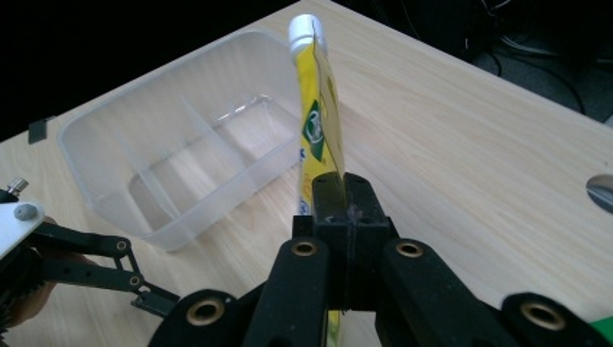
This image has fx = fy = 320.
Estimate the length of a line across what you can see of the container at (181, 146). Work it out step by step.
Physical span ≈ 16.6 cm
Opposite edges: (156, 71), (235, 206)
Apparent span = sqrt((235 - 156)^2 + (206 - 71)^2) = 156 px
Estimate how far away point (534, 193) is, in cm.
30.2
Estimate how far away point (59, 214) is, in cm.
34.5
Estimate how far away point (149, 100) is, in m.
0.333
